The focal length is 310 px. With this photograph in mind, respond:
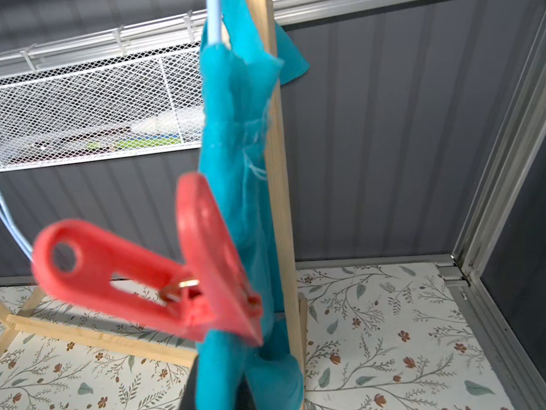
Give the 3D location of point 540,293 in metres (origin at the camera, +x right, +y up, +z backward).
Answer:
(0.387, -0.120, -0.532)

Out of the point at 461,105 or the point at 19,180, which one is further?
the point at 19,180

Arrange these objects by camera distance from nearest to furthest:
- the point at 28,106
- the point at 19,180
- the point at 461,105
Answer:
the point at 28,106 → the point at 461,105 → the point at 19,180

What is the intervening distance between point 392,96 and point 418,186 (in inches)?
6.89

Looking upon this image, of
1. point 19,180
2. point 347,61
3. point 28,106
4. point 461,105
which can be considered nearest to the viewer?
point 28,106

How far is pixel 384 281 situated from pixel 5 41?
0.733 m

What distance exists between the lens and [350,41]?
0.425 meters

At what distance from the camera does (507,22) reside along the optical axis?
1.409 ft

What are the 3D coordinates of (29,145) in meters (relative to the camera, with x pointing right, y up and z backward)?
(-0.324, 0.074, -0.354)

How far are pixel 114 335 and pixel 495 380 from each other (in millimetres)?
622

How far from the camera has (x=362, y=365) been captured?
1.693 feet

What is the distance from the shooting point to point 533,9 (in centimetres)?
42.3

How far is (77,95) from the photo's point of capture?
33.7 centimetres

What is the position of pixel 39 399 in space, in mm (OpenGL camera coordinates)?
(-409, -319, -478)

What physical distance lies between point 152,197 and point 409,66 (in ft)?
1.537

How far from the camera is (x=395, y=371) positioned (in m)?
0.510

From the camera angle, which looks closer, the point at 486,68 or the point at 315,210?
the point at 486,68

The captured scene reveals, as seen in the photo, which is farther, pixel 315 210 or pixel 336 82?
pixel 315 210

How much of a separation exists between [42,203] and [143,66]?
0.431 metres

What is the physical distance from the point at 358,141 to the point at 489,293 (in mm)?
377

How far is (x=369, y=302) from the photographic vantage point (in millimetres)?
596

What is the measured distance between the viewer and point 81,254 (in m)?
0.058

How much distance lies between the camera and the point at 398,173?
56.5 centimetres
